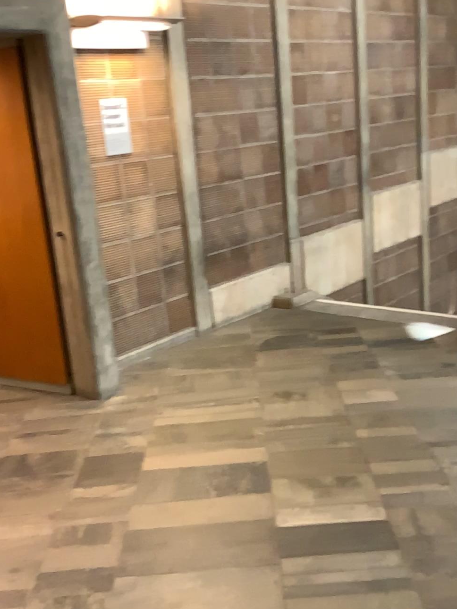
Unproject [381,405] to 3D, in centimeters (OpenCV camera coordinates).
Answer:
(82, 54, 402)

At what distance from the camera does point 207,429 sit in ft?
12.8

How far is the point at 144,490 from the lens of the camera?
3.33 m

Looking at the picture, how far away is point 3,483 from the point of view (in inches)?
139

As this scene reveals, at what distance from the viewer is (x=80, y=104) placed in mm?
4593

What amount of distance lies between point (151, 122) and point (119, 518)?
276 centimetres

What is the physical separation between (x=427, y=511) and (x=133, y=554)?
116 centimetres

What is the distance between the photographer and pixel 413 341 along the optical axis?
4928 mm

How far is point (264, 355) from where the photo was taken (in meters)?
4.88

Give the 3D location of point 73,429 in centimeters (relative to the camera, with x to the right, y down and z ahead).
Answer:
(-84, 68, 405)

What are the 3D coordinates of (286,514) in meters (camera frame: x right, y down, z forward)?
(0.23, 0.85, 3.03)

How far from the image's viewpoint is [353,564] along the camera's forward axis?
2.67 metres

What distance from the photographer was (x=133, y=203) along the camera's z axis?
4.95 meters

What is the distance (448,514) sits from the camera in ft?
9.58
